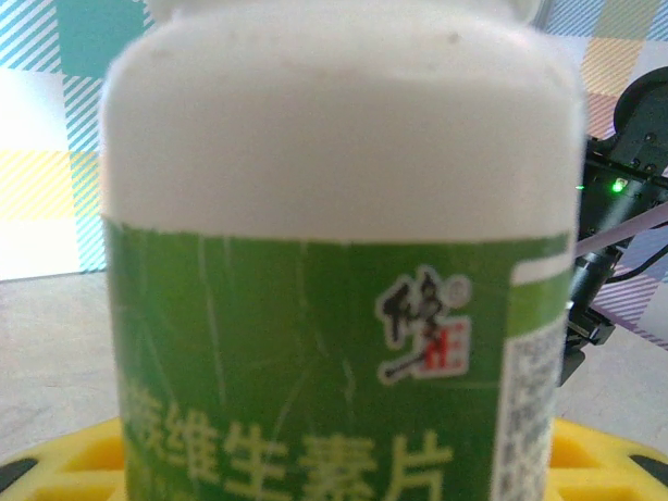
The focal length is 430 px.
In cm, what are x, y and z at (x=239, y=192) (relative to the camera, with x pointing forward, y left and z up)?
(4.3, 1.0, 0.6)

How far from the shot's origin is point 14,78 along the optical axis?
0.457 meters

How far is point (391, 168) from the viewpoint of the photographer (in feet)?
0.139

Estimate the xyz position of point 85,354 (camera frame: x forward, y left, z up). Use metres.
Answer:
(0.436, 0.258, -0.109)

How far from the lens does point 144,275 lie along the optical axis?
4.7 cm

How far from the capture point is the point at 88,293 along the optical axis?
20.92 inches

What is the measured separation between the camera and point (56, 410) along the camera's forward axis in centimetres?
36.9

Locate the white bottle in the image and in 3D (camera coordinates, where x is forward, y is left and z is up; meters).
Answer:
[345, 153], at (0.042, -0.001, 0.010)

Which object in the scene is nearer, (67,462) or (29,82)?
(67,462)

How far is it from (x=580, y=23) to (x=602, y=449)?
933mm

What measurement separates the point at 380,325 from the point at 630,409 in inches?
24.01

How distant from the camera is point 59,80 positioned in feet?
1.571

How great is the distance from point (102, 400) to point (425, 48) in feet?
1.445

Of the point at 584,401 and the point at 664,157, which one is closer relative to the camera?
the point at 664,157

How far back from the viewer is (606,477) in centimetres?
5.5

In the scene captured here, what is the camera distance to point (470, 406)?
0.046m

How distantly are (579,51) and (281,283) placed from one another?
0.941m

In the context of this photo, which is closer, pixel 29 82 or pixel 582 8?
pixel 29 82
